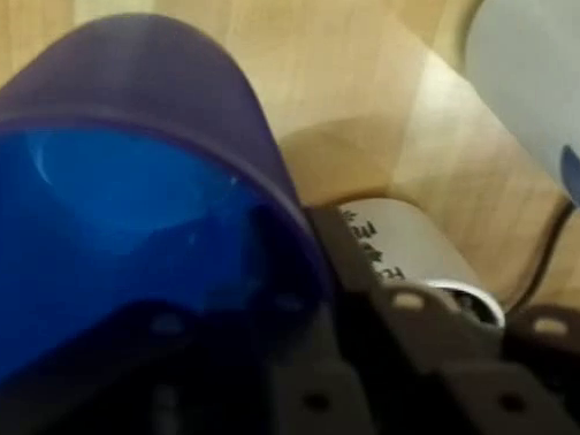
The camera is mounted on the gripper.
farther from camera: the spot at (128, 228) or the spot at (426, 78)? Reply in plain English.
Looks like the spot at (426, 78).
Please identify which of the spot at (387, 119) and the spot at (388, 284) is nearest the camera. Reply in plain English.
Closer: the spot at (388, 284)
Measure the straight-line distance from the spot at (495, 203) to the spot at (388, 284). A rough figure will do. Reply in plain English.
The distance is about 26 cm.
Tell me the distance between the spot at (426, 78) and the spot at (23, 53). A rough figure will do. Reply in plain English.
About 15 cm, straight-line.
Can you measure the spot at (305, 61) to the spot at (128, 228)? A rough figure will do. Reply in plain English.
Just about 12 cm.
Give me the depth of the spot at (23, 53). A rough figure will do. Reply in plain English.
Approximately 27 cm.
